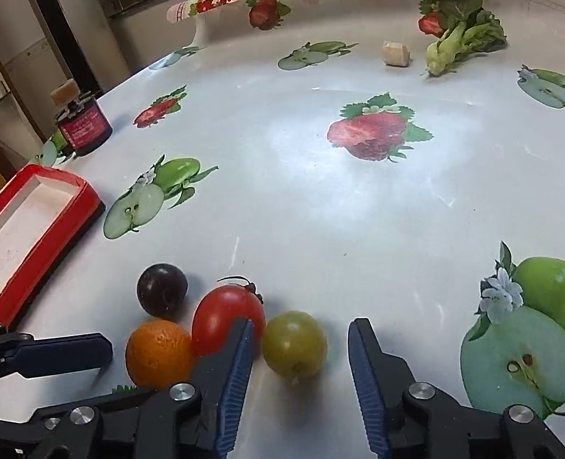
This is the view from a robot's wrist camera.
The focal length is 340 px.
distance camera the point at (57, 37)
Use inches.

Approximately 52.7 in

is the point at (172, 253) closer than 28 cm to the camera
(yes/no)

Yes

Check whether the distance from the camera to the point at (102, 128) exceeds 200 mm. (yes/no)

Yes

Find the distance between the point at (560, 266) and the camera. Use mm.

Approximately 127 mm

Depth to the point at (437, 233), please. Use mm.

Approximately 161 mm

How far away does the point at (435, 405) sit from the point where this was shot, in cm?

Approximately 6.8 cm

